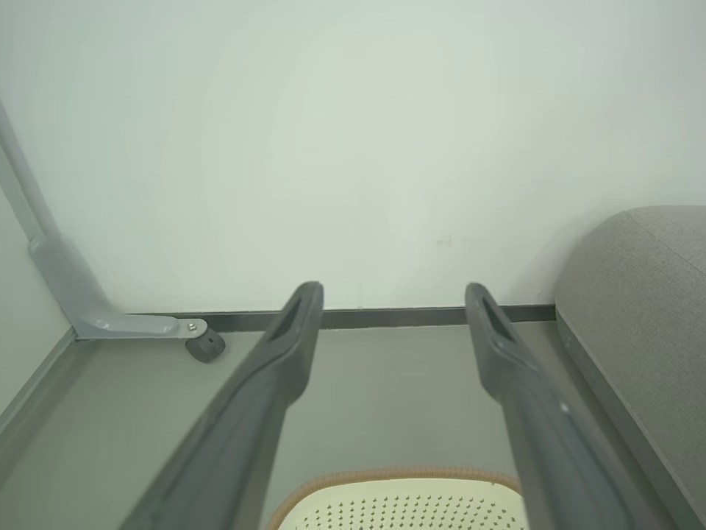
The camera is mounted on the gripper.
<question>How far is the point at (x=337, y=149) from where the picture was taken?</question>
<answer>55.4cm</answer>
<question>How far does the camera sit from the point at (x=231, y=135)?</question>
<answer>53.8cm</answer>
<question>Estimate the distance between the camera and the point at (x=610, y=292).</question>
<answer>53.8cm</answer>
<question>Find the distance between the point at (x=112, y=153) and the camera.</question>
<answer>54.3cm</answer>
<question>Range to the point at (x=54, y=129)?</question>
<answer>52.2cm</answer>
